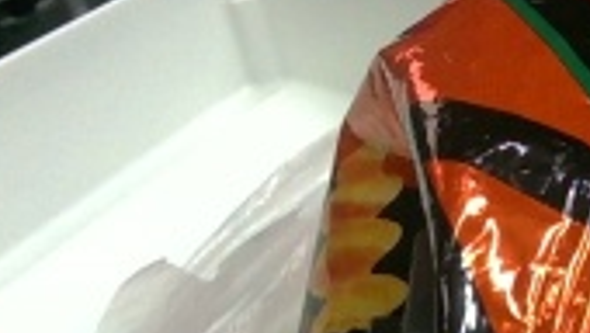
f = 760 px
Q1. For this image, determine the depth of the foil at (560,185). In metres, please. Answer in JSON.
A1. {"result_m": 0.08}

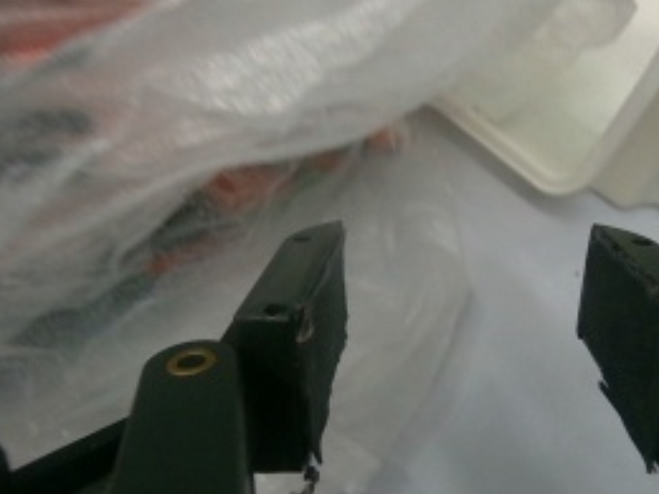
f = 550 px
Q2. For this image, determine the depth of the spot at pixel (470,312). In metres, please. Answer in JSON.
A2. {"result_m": 0.17}

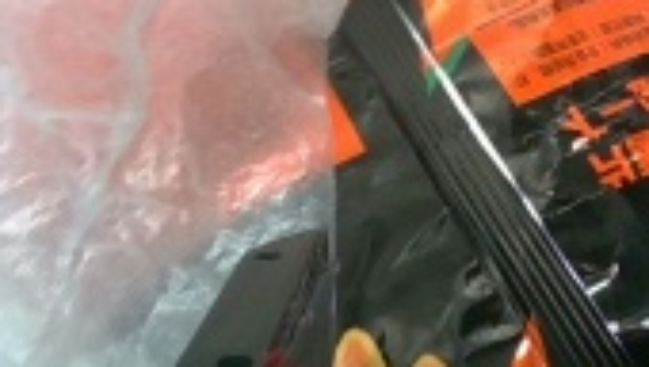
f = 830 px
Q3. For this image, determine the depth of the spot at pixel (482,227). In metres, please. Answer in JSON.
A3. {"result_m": 0.13}

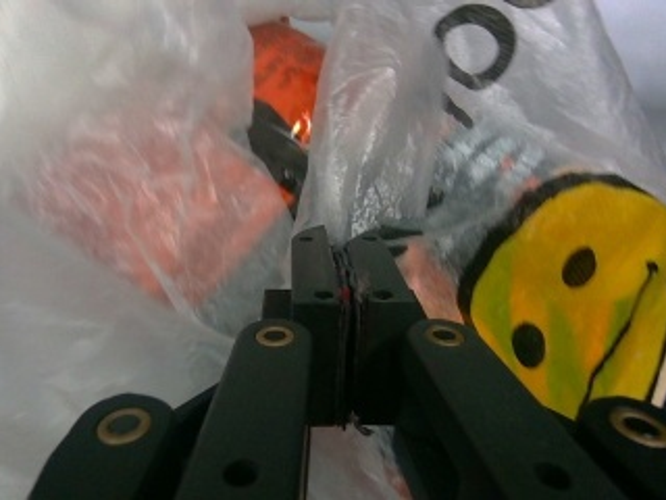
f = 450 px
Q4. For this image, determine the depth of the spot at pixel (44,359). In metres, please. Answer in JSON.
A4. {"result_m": 0.16}

